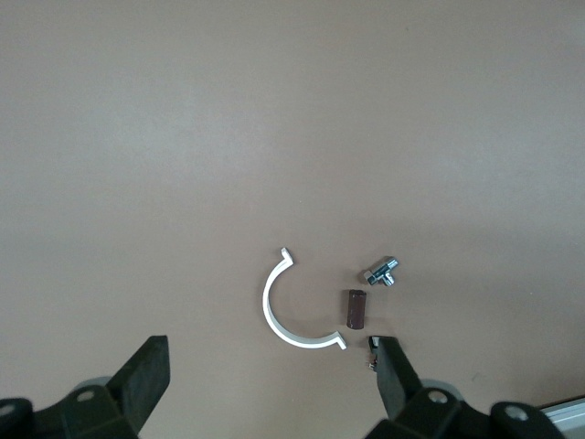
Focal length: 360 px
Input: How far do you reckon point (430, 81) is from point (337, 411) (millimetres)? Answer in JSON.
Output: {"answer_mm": 589}
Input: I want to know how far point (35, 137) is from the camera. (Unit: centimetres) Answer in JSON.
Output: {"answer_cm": 58.8}
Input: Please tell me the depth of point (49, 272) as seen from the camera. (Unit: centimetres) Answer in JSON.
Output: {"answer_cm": 61.7}
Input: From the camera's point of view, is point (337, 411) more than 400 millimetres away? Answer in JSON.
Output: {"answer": true}
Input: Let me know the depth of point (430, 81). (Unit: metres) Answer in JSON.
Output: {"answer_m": 0.565}
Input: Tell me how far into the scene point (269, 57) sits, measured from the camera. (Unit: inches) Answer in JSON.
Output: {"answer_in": 22.3}
